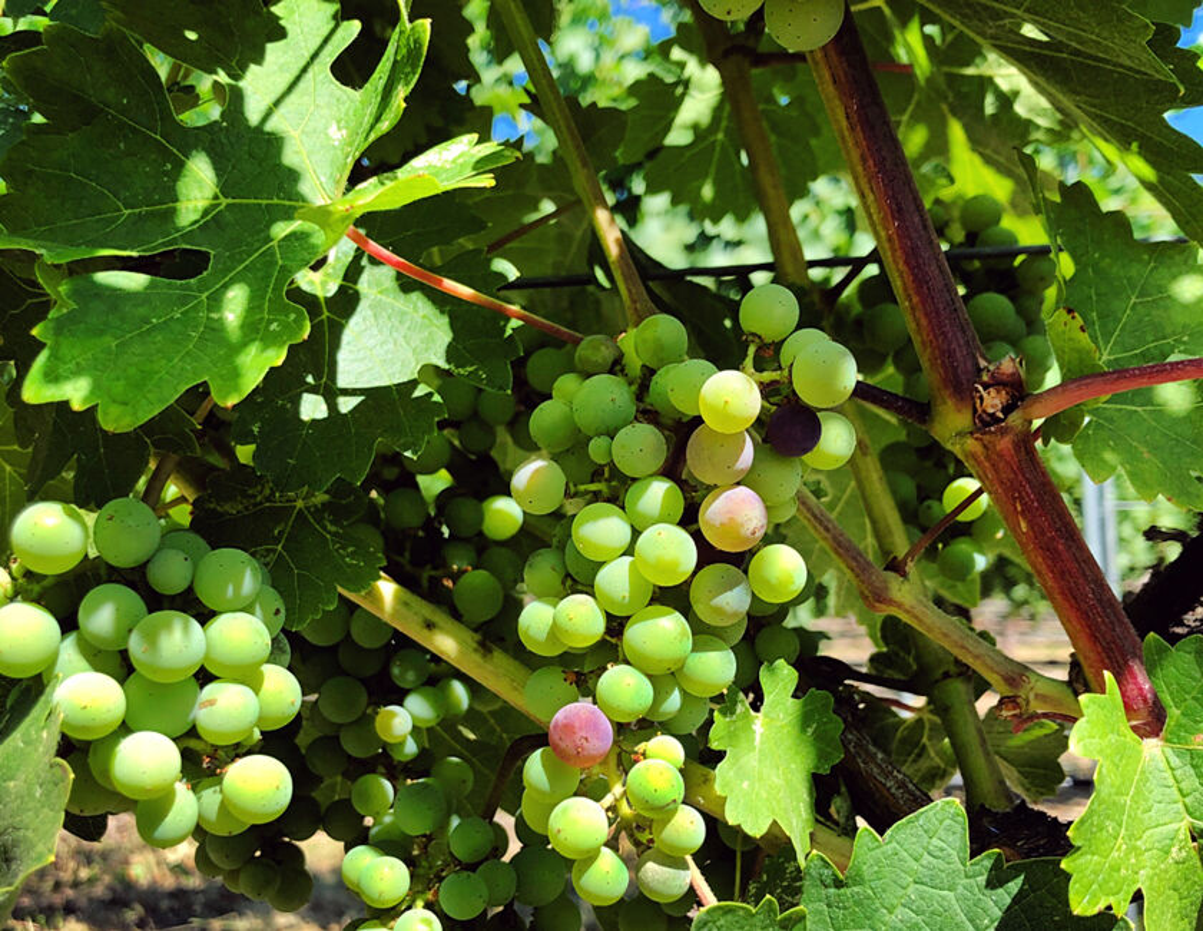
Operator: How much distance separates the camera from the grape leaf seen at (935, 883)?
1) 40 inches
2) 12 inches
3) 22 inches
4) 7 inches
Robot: 2
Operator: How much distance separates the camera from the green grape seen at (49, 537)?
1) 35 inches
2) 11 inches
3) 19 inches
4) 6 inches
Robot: 2
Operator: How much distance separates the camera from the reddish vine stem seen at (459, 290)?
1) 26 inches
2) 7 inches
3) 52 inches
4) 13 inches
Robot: 4
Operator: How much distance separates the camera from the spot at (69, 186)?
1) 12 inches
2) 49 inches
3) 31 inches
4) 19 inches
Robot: 1
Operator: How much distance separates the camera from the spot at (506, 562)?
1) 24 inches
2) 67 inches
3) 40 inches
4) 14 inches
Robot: 4
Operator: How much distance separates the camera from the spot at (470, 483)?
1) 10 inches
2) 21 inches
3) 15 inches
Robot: 3
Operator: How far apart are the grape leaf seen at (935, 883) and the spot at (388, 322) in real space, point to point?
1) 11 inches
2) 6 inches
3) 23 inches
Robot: 2
